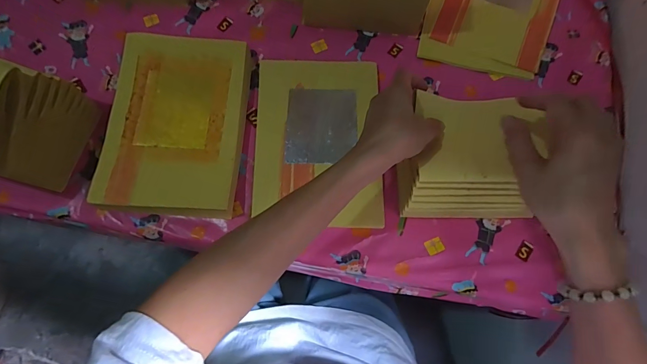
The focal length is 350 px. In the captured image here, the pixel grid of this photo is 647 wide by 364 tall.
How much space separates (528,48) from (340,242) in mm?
380

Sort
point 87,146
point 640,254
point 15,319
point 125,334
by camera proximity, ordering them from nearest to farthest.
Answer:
point 125,334 < point 640,254 < point 87,146 < point 15,319

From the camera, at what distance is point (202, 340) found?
250 mm

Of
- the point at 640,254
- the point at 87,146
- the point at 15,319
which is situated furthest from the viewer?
the point at 15,319

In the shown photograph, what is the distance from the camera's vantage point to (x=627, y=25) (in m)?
0.490

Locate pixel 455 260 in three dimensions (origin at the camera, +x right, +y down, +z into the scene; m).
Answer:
(0.157, 0.094, 0.417)

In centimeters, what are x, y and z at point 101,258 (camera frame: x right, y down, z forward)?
(-71.4, 24.8, 112.5)

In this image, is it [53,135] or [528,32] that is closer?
[53,135]

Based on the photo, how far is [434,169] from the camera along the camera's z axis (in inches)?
14.06

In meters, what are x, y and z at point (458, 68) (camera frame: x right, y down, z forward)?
(0.189, -0.158, 0.488)

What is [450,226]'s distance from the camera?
42.8 cm

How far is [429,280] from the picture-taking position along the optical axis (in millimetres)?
416

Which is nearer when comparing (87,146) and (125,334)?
(125,334)

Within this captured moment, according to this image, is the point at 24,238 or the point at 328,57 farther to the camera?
the point at 24,238

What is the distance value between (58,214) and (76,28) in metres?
0.261

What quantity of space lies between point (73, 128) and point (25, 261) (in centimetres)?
101.0

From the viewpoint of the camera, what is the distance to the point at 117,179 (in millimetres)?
409

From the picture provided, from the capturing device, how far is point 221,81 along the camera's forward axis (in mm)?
449

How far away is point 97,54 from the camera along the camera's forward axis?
48.4 cm

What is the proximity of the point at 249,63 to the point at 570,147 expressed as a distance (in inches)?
15.35

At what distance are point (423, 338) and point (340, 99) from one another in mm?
772

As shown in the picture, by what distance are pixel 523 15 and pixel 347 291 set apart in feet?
1.604

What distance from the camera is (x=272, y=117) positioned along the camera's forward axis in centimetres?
45.4
